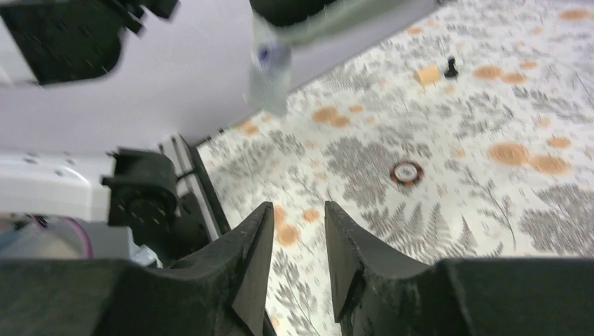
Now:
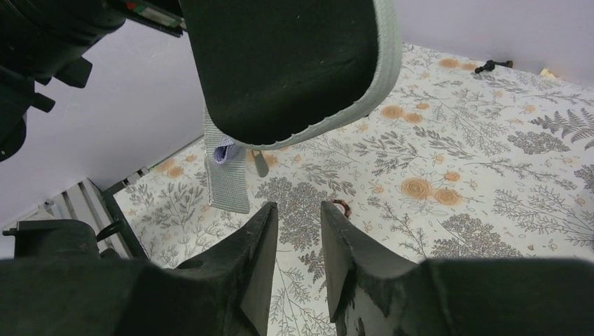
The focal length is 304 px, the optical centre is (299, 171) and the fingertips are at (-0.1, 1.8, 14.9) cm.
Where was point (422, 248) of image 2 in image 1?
[507, 218]
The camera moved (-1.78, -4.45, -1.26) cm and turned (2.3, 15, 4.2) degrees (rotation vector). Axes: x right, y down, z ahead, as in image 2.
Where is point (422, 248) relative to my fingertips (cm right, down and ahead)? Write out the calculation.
Match in image 1: (507, 218)
Lens distortion: small
Without the rotation = (507, 218) rotated by (-2.3, -15, -4.2) degrees = (410, 213)
Parallax in y = 213 - 248 = -35 px
Pixels from centre = 213 - 171 = 42 px
Depth = (focal length * move down - pixels from centre * move ahead) / parallax = (304 * (-4.45) - 42 * (-1.26)) / (-35) = (-1352.8 - (-52.92)) / (-35) = -1299.88 / (-35) = 37.1 cm
Right of the camera = (x - centre x) * depth / focal length = (422 - 299) * 37.1 / 304 = 15.0 cm
Down from the camera = (y - centre y) * depth / focal length = (248 - 171) * 37.1 / 304 = 9.4 cm
Offset = (right, down, depth) - fingertips = (15.0, 9.4, 37.1) - (-0.1, 1.8, 14.9) = (15.1, 7.6, 22.2) cm
Between the fingers? no
